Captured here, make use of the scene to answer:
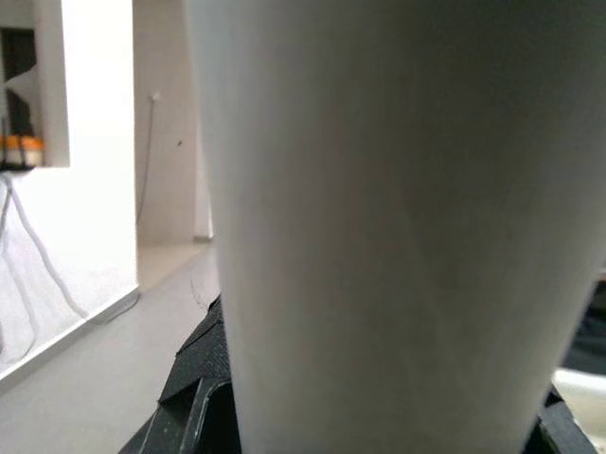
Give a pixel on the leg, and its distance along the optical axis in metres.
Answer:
(379, 209), 0.046 metres

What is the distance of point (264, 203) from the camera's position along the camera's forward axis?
4.8 centimetres

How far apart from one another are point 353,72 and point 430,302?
29 millimetres

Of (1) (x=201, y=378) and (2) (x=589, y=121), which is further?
(1) (x=201, y=378)

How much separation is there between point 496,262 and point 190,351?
2.35 inches

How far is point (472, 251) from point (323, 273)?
1.8 cm

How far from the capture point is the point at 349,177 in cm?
4.6

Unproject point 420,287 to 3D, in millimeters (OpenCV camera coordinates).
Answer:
(14, 8, 46)

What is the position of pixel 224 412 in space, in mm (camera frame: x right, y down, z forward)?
(-13, 33, 66)

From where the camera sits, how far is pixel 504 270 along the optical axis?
4.6 cm

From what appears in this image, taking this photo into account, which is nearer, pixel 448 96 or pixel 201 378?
pixel 448 96

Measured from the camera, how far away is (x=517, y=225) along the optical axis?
0.045 meters

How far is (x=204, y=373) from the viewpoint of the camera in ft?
0.223

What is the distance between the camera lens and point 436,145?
44mm

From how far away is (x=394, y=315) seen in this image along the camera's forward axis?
0.156 ft

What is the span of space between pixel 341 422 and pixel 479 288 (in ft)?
0.087

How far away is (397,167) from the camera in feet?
0.148
